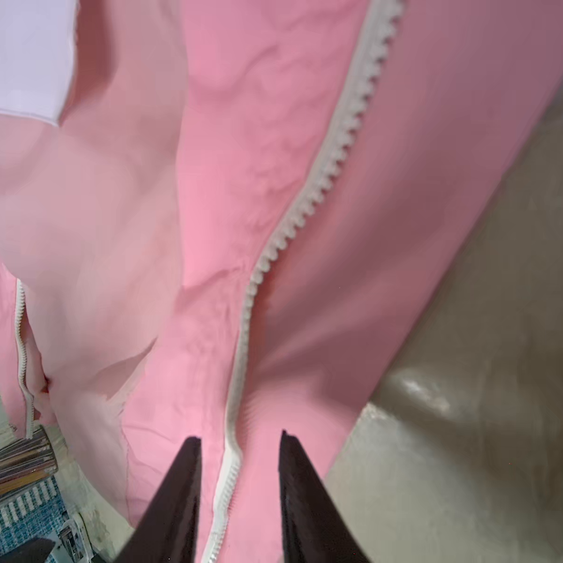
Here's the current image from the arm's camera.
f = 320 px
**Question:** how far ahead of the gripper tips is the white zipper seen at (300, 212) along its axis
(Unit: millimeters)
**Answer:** 17 mm from the fingertips.

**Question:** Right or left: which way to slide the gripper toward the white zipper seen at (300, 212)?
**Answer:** For the white zipper seen at (300, 212), it's right.

